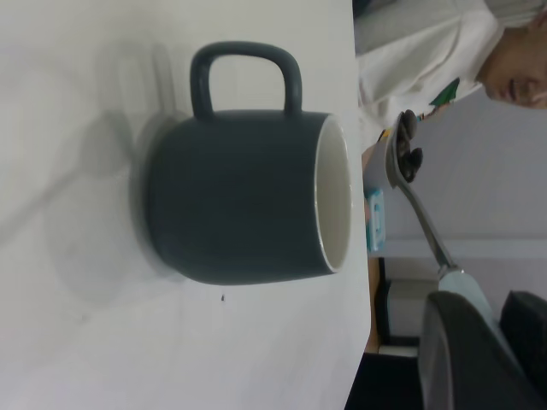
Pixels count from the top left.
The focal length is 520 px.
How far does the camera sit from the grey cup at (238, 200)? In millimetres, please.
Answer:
From the viewpoint of this photo, the grey cup at (238, 200) is 239 mm away.
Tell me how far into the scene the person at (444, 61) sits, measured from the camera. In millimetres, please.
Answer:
The distance between the lens and the person at (444, 61) is 976 mm.
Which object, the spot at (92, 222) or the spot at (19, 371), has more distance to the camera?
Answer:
Measured from the camera, the farther of the spot at (92, 222) and the spot at (19, 371) is the spot at (92, 222).
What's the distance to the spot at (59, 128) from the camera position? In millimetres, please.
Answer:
The spot at (59, 128) has a depth from the camera of 213 mm.
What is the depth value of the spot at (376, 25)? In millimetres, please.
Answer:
The scene depth at the spot at (376, 25) is 948 mm.
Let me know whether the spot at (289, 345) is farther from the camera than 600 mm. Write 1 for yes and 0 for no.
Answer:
0
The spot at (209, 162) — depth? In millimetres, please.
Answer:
The spot at (209, 162) sits 249 mm from the camera.
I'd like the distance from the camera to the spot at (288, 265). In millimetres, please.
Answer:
From the lens, the spot at (288, 265) is about 241 mm away.
